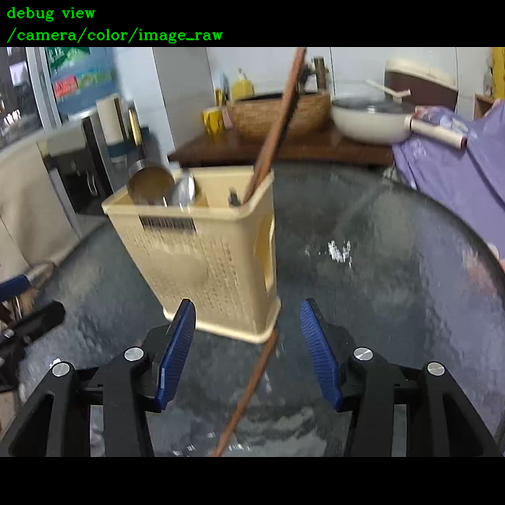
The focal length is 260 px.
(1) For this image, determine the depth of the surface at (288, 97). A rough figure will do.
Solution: That's 165 mm.
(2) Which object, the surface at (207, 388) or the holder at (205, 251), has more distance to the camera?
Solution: The surface at (207, 388) is the more distant one.
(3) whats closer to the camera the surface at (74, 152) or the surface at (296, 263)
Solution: The surface at (296, 263) is nearer the lens.
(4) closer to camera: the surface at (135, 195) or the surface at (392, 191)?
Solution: Looks like the surface at (135, 195).
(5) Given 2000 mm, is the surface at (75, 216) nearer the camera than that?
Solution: Yes
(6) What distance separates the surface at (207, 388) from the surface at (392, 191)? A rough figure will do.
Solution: I get 475 mm.
